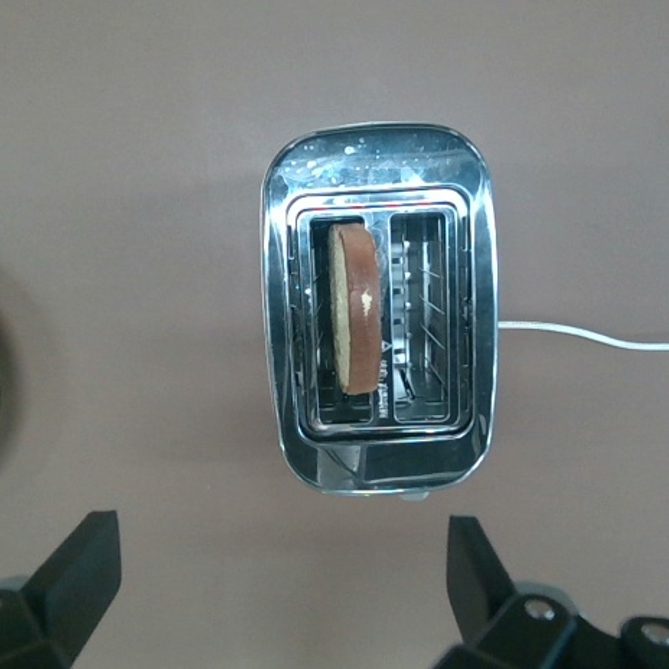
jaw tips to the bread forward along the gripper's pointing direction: 16.0 centimeters
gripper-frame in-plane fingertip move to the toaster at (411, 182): 6.7 centimeters right, then 12.7 centimeters up
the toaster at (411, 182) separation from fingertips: 25.1 centimeters
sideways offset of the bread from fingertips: 2.8 centimeters right
